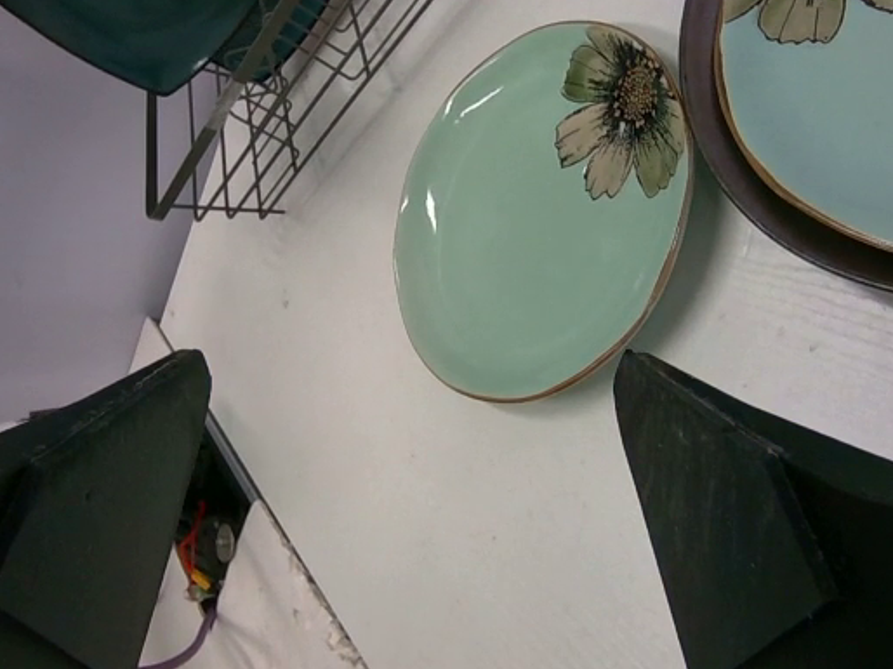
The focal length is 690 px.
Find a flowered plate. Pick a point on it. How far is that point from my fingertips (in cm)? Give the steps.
Where the fingertips would meet: pixel (407, 362), depth ≈ 14.9 cm
Flowered plate: pixel (546, 195), depth ≈ 35.7 cm
Ahead = object depth - fingertip depth = 35.7 - 14.9 = 20.8 cm
Right of the fingertips ≈ 7.2 cm
Down from the fingertips ≈ -5.8 cm
Distance = sqrt(ahead^2 + right^2 + down^2) = sqrt(20.8^2 + 7.2^2 + (-5.8)^2) = 22.8 cm
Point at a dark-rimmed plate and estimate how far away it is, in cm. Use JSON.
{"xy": [843, 256], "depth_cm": 21.3}
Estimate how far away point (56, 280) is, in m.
0.779
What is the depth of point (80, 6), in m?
0.504
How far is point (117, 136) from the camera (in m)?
0.763
